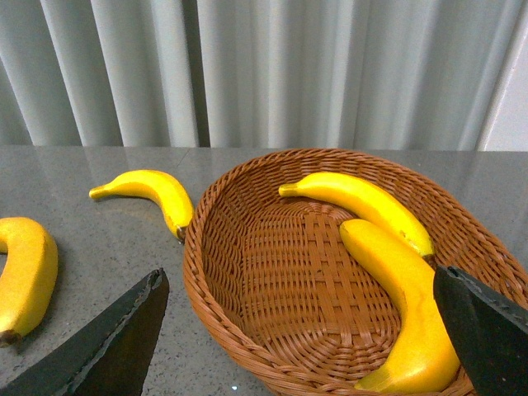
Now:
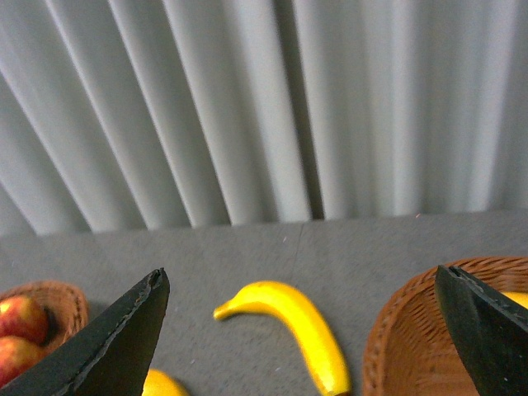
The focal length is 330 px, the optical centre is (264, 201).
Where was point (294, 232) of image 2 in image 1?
[180, 153]
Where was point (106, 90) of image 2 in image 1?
out of view
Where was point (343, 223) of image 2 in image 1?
[224, 149]
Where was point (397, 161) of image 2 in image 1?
[270, 95]
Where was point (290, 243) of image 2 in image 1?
[175, 159]
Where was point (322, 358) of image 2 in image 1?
[176, 207]
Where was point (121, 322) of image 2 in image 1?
on the gripper
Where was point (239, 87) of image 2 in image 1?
[140, 6]
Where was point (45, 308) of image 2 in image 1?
out of view
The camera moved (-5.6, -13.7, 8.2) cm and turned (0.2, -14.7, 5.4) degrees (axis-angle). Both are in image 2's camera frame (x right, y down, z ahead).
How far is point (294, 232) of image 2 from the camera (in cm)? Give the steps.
Match in image 1: (180, 153)
Lens distortion: small
Without the rotation = (180, 153) rotated by (-0.2, 14.7, -5.4) degrees = (262, 160)
Shift in y = 160 - 232 = -72 px
Pixels from centre = 160 - 201 = -41 px
Depth = (focal length * move down - pixels from centre * move ahead) / shift = (330 * (-13.7) - (-41) * 8.2) / (-72) = (-4521 - (-336.2)) / (-72) = -4184.8 / (-72) = 58.1 cm
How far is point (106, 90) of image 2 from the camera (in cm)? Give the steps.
Match in image 1: out of view, so can't triangulate
Depth ≈ 53.6 cm
